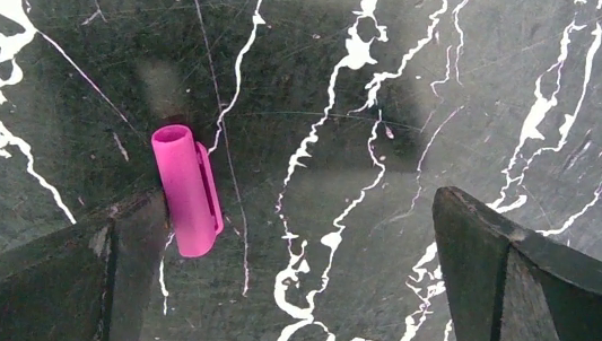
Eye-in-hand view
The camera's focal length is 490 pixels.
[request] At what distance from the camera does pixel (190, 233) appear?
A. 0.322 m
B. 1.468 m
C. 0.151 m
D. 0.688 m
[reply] C. 0.151 m
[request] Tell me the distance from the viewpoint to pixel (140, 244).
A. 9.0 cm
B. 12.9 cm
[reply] B. 12.9 cm
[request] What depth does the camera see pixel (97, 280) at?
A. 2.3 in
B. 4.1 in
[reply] B. 4.1 in
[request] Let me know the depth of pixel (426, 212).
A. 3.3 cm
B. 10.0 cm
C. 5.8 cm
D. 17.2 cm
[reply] D. 17.2 cm
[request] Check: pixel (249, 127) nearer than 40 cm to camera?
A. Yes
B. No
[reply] A. Yes
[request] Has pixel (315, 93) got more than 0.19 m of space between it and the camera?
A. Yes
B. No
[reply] B. No
